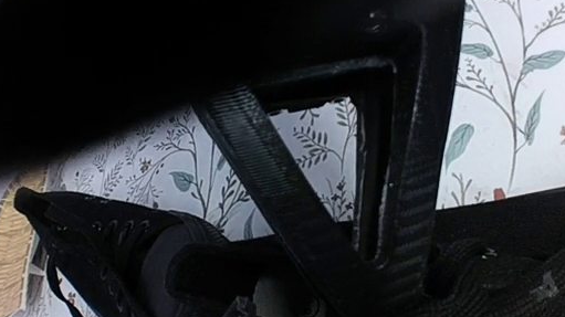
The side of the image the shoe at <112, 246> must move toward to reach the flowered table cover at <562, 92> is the right.
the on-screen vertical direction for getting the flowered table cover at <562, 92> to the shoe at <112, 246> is down
